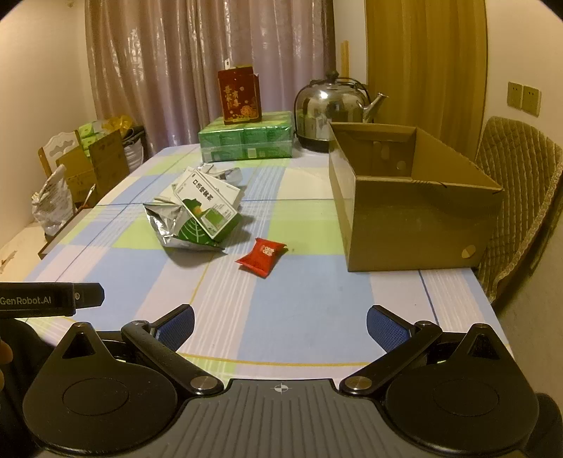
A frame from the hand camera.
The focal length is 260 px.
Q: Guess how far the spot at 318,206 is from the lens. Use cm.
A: 49 cm, roughly.
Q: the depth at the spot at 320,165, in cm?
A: Looks like 66 cm.
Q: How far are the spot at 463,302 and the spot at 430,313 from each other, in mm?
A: The distance is about 58 mm.
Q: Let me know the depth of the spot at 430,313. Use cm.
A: It's 28 cm away.
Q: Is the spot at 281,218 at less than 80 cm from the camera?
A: Yes.
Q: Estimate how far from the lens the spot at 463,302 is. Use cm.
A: Roughly 28 cm.
